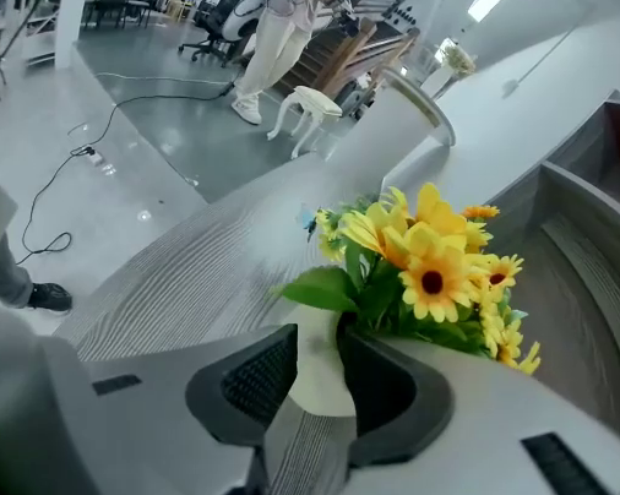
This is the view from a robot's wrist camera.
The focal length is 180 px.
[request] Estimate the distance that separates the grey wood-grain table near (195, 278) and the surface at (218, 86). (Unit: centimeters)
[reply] It comes to 180.8 centimeters.
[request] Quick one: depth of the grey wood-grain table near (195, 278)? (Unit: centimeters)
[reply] Somewhere near 15.0 centimeters.
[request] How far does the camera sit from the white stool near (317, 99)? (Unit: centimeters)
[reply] Estimated at 88.4 centimeters.
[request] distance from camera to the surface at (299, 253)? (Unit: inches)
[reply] 9.0 inches or so.
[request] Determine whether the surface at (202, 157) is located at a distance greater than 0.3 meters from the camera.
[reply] yes
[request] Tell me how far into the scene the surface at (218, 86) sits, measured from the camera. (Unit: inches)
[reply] Somewhere near 45.3 inches.
